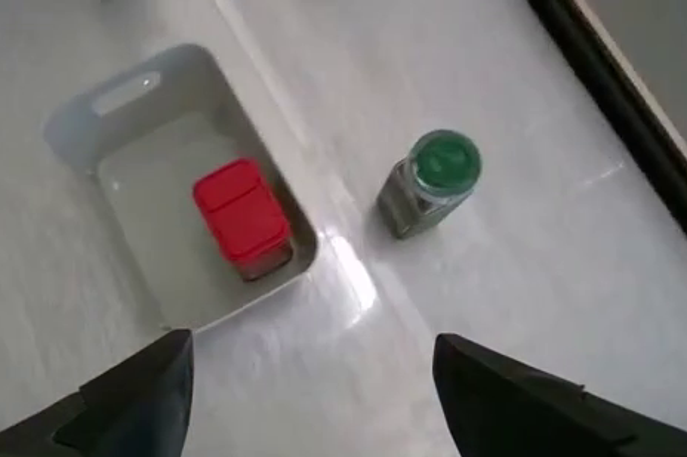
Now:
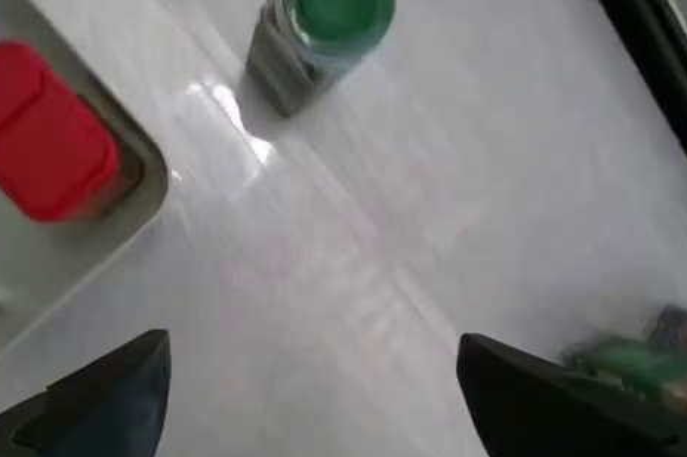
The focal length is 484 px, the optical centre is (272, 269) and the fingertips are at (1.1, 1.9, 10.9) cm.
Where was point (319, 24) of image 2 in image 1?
[431, 175]
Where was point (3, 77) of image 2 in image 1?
[236, 177]
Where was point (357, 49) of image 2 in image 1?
[454, 194]
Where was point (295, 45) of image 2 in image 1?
[414, 186]
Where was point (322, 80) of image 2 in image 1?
[428, 212]
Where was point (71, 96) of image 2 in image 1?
[269, 194]
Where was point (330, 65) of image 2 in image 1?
[436, 202]
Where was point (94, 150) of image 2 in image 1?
[276, 225]
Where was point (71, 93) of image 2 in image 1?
[270, 193]
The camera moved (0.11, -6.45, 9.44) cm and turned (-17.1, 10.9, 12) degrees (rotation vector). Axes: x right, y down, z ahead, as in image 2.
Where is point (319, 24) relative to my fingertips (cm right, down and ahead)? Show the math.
Match in image 1: (431, 175)
Lens distortion: small
With the camera's turn undone = (431, 175) rotated by (17.1, -10.9, -12) degrees = (306, -6)
Shift in y = -6 - 24 = -30 px
Pixels from centre = -6 - 269 = -275 px
Depth = (focal length × move down - pixels from centre × move ahead) / shift = (484 × (-6.45) - (-275) × 9.44) / (-30) = (-3121.8 - (-2596)) / (-30) = -525.8 / (-30) = 17.5 cm
Right of the camera = (x - centre x) × depth / focal length = (319 - 272) × 17.5 / 484 = 1.7 cm
Down from the camera = (y - centre y) × depth / focal length = (24 - 269) × 17.5 / 484 = -8.9 cm
From the fingertips = (right, down, depth) - fingertips = (1.7, -8.9, 17.5) - (1.1, 1.9, 10.9) = (0.6, -10.8, 6.6) cm
Between the fingers? no
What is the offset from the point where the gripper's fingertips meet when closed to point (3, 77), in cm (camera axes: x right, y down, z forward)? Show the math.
Match in image 1: (236, 177)
Lens distortion: small
With the camera's turn undone = (236, 177) rotated by (17.1, -10.9, -12) degrees = (93, 29)
Shift in x = 93 - 3 = 90 px
Pixels from centre = 93 - 272 = -179 px
Depth = (focal length × move right - pixels from centre × move ahead) / shift = (484 × 0.11 - (-179) × 9.44) / 90 = (53.24 - (-1689.76)) / 90 = 1743 / 90 = 19.4 cm
Right of the camera ≈ -11.0 cm
Down from the camera ≈ -7.8 cm
From the fingertips = (right, down, depth) - fingertips = (-11.0, -7.8, 19.4) - (1.1, 1.9, 10.9) = (-12.1, -9.7, 8.5) cm
Between the fingers? no
